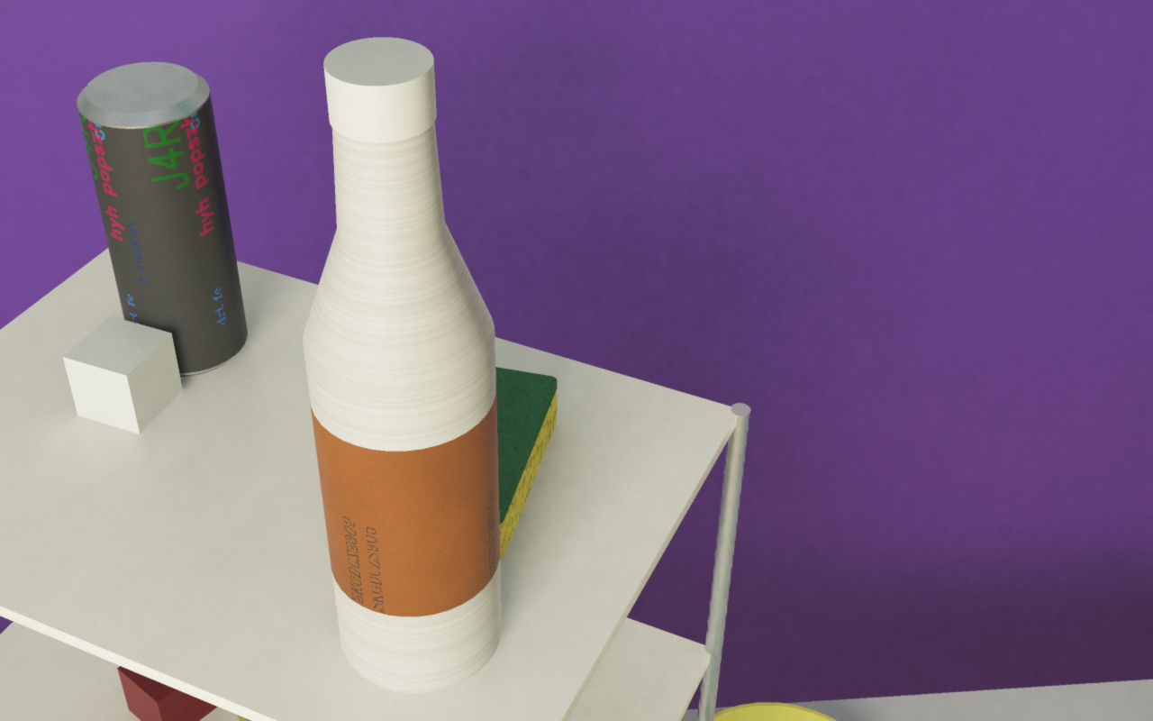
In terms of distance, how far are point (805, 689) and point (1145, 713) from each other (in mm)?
472

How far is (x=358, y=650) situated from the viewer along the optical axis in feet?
1.66

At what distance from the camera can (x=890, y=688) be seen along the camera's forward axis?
154.8 centimetres

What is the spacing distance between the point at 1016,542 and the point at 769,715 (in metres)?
0.46

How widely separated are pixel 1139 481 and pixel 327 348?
115.1cm

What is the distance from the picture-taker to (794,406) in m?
1.28

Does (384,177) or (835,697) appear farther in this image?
(835,697)

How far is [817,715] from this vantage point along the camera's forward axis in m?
1.08

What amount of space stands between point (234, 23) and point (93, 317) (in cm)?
39.7

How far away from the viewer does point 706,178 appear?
1.13 meters

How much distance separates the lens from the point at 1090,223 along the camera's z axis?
119.1 cm

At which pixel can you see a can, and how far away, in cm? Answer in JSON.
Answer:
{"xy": [166, 208], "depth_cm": 59.1}

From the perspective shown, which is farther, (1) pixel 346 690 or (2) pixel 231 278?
(2) pixel 231 278

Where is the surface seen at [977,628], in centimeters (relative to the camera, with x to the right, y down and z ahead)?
(42.3, 28.2, 150.0)

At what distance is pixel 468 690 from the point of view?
1.673 ft

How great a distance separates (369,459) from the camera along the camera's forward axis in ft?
1.45

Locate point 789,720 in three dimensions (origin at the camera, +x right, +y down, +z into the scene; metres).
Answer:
(0.161, 0.273, 1.079)

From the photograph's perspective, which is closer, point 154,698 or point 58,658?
point 154,698
